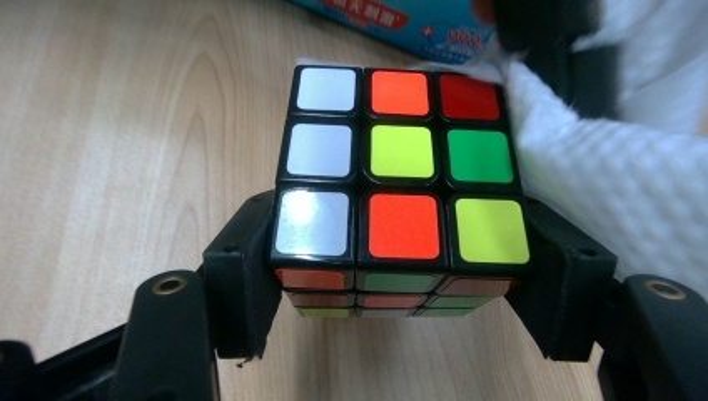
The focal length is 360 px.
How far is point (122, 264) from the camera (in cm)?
14.8
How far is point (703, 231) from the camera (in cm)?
6.8
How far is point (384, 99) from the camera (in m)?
0.083
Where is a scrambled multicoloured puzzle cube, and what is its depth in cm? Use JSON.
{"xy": [399, 244], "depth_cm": 6.7}
